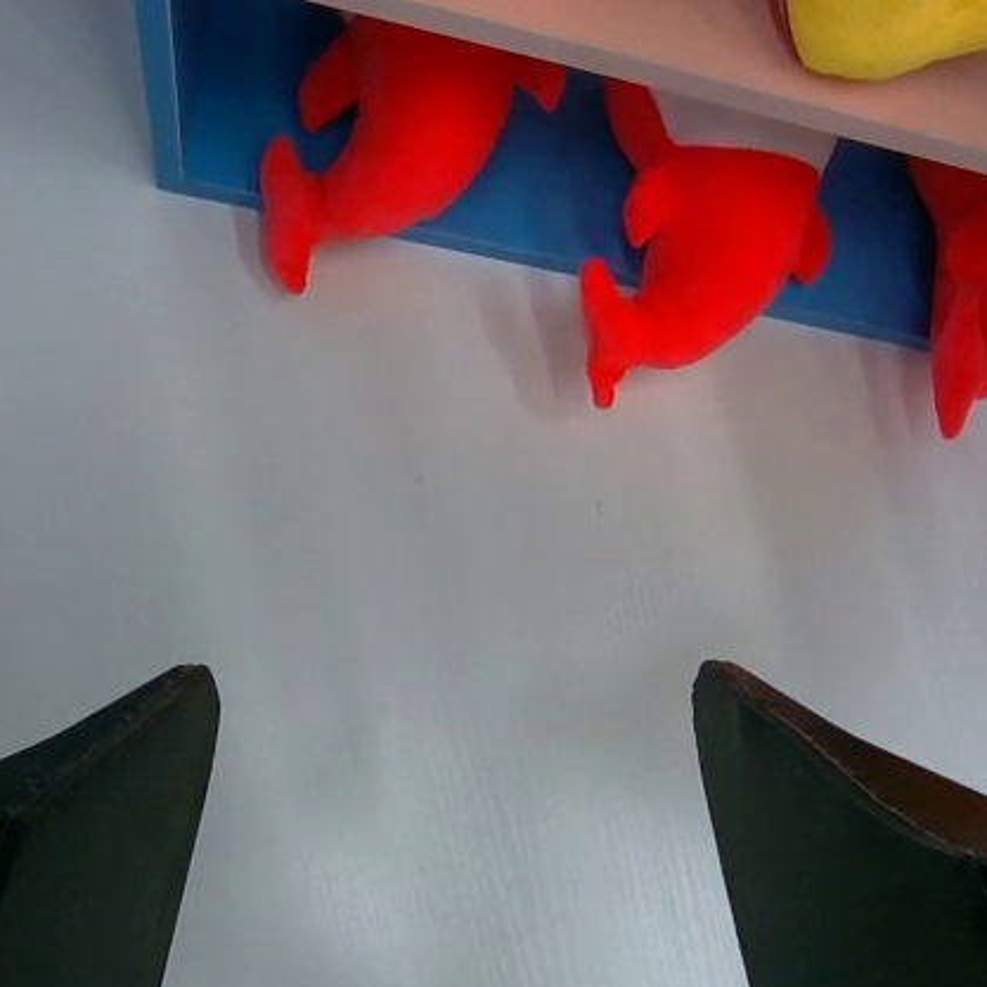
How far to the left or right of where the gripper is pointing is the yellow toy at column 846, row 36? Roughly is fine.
13 centimetres right

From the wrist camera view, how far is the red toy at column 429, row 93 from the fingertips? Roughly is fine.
around 30 centimetres

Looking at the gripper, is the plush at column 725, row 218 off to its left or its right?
right

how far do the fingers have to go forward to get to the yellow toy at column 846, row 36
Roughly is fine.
around 24 centimetres

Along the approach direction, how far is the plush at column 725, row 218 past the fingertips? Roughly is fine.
around 29 centimetres

